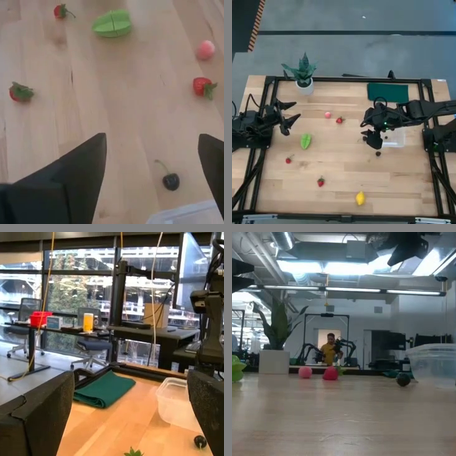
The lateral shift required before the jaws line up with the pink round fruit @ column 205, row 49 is eleven centimetres to the right.
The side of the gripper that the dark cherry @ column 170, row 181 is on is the right.
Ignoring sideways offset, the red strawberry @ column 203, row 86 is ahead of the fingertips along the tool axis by twenty-four centimetres.
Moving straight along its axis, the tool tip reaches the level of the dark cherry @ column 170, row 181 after fifteen centimetres.
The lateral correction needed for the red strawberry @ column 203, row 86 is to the right.
